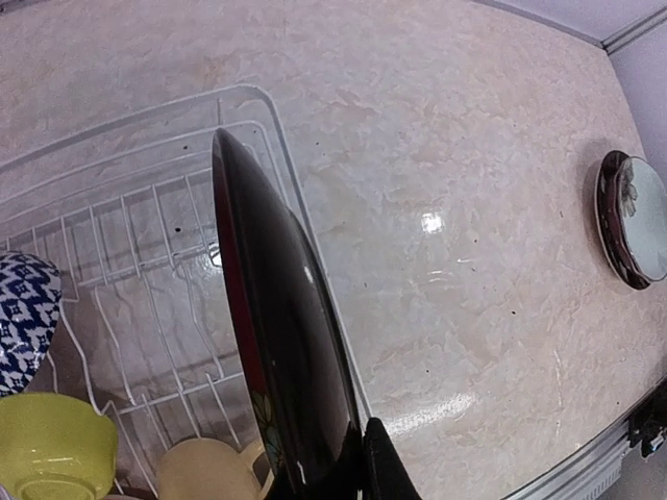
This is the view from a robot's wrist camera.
**Question:** I'm wondering how far the round ceramic bowl seen at <23, 318> is from point <507, 382>. Measure in centimetres. Format: JSON
**Answer:** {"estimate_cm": 45.7}

**Question:** Say which is more distant from the camera: point <573, 161> or the round ceramic bowl seen at <23, 318>. Format: JSON
**Answer:** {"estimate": "point <573, 161>"}

**Question:** What's the camera's distance to point <100, 344>, in centimetres? Format: JSON
**Answer:** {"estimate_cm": 27.0}

**Question:** Estimate depth: point <573, 21>. Measure in centimetres. Format: JSON
**Answer:** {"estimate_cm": 54.5}

**Question:** Point <100, 344> from point <573, 21>, distance, in centimetres? Format: JSON
**Answer:** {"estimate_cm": 93.5}

